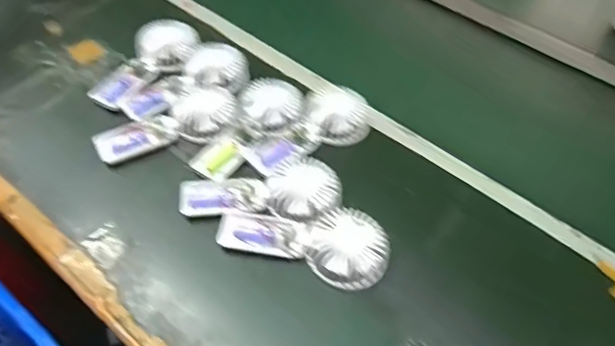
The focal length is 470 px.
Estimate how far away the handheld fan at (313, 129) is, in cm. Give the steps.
Edges: (241, 152), (368, 105)
Physical span ≈ 18.1 cm
Span in pixels = √((368 − 241)² + (152 − 105)²) = 135 px
Distance from the camera = focal length × physical span / span in pixels = 470 × 18.1 / 135 = 63.0 cm
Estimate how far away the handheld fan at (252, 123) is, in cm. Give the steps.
Edges: (287, 82), (213, 180)
Physical span ≈ 16.4 cm
Span in pixels = √((287 − 213)² + (180 − 82)²) = 123 px
Distance from the camera = focal length × physical span / span in pixels = 470 × 16.4 / 123 = 62.7 cm
